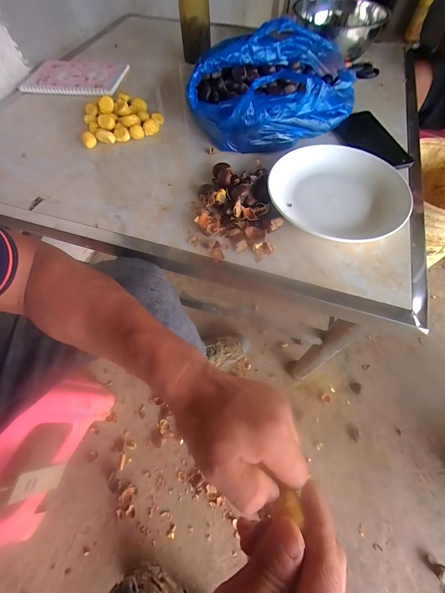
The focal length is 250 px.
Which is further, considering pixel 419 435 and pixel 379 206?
pixel 419 435

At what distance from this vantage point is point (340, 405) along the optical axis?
2.369 ft

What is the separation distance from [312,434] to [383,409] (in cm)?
21.9

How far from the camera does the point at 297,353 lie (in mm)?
785

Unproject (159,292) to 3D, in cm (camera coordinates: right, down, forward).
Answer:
(-8.8, -0.5, 34.7)

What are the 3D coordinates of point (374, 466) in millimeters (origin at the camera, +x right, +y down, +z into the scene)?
(397, 443, 654)

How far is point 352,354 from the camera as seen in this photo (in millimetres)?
789

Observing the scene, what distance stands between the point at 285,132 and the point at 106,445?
84.6cm

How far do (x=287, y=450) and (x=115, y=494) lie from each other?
0.667 meters

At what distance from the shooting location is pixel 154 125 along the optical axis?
479 millimetres

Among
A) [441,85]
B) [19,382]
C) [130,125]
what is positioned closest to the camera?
[19,382]

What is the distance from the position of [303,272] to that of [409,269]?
0.477ft

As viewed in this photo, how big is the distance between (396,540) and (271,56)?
1.089m

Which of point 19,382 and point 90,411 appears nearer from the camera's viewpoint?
point 19,382

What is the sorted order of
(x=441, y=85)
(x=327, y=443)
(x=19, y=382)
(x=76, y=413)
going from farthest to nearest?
(x=441, y=85), (x=327, y=443), (x=76, y=413), (x=19, y=382)

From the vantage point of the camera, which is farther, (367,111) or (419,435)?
(419,435)

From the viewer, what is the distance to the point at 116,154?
47.2cm

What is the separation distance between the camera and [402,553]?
57.6cm

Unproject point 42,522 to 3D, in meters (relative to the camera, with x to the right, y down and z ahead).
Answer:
(-0.439, 0.552, 0.612)

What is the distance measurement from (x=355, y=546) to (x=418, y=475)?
23.7cm

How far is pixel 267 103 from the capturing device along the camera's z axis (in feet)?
1.386

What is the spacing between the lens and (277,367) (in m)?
0.780

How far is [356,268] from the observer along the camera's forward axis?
33.8 centimetres
